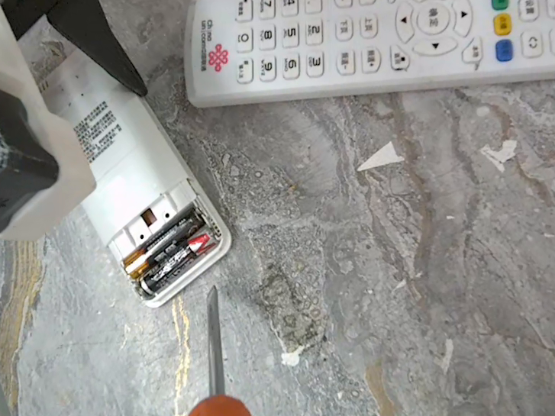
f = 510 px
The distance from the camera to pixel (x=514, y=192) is 0.227 m.
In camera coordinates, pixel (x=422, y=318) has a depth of 0.226 m.
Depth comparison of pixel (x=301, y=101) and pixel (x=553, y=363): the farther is pixel (x=301, y=101).
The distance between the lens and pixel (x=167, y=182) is 0.238 m.
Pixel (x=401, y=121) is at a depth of 0.239 m.
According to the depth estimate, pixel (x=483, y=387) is 0.219 m from the camera.
